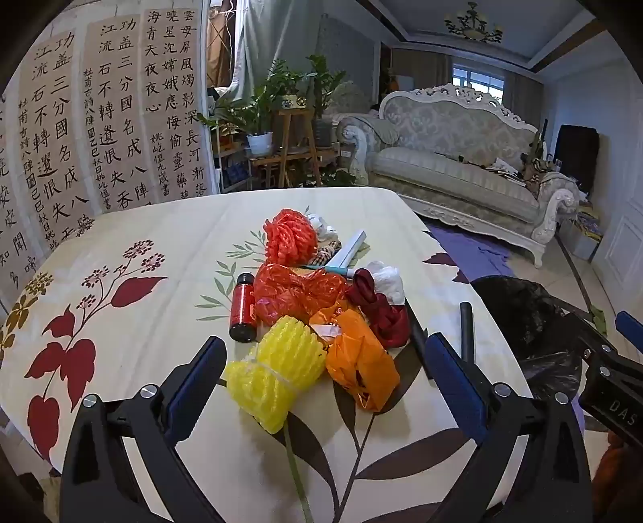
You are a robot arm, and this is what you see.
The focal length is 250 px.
Are the camera and the spot at pixel (352, 424) separated by more than 4 inches? Write 1 for yes and 0 for no.
=> 1
Are the camera and the spot at pixel (141, 343) separated by more than 6 inches? Write 1 for yes and 0 for no.
=> 1
Are the camera and the spot at pixel (281, 425) separated by more than 3.8 inches? Write 1 for yes and 0 for no.
=> 1
Are the camera and the spot at pixel (250, 364) separated by more than 2.1 inches? Write 1 for yes and 0 for no.
=> 1
Are the camera and the spot at pixel (367, 307) separated by more than 20 inches? Write 1 for yes and 0 for no.
=> 0
